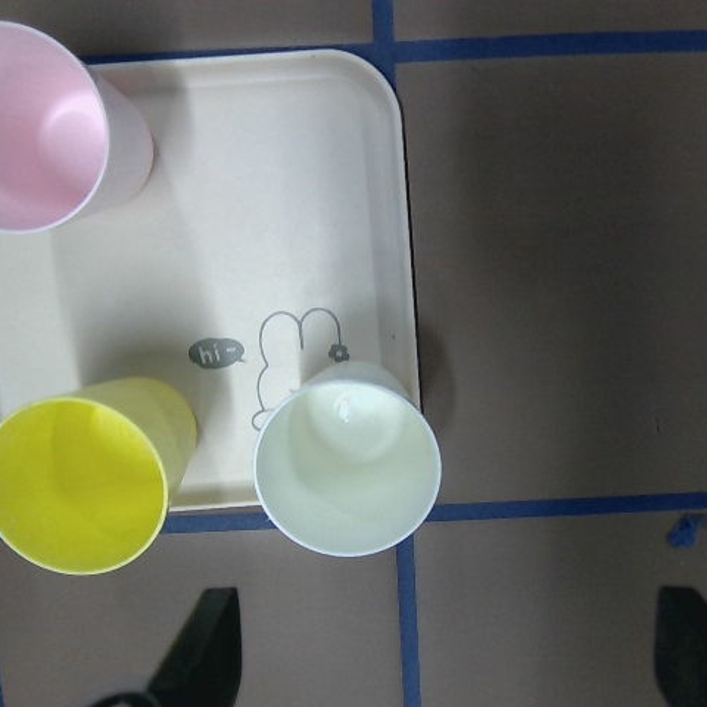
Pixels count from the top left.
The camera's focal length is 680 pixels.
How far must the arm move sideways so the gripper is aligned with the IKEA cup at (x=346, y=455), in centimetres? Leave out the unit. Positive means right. -4.3
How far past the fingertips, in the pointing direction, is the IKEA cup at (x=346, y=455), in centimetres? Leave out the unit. 20.5
